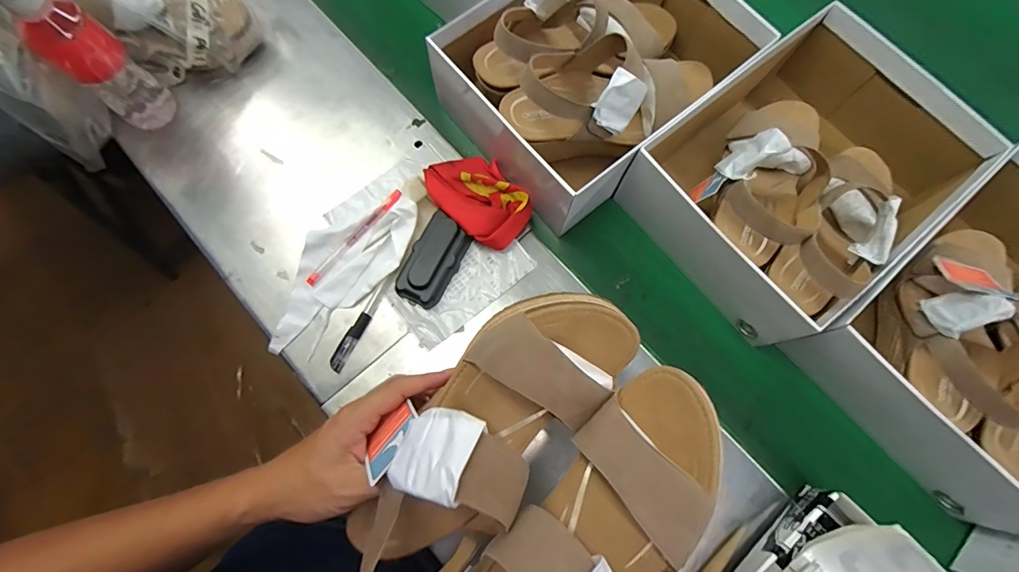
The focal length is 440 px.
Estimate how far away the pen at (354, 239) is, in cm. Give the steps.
Edge pixels: (400, 190), (307, 284)
Real size across the line of sight ≈ 14.7 cm
Apparent size = √((400 − 307)² + (284 − 190)²) = 132 px
Depth = focal length × real size / apparent size = 440 × 14.7 / 132 = 49.0 cm
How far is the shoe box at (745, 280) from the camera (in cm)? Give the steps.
Edge pixels: (695, 286), (924, 70)
Real size across the line of sight ≈ 33.8 cm
Apparent size = √((924 − 695)² + (286 − 70)²) = 315 px
Depth = focal length × real size / apparent size = 440 × 33.8 / 315 = 47.2 cm
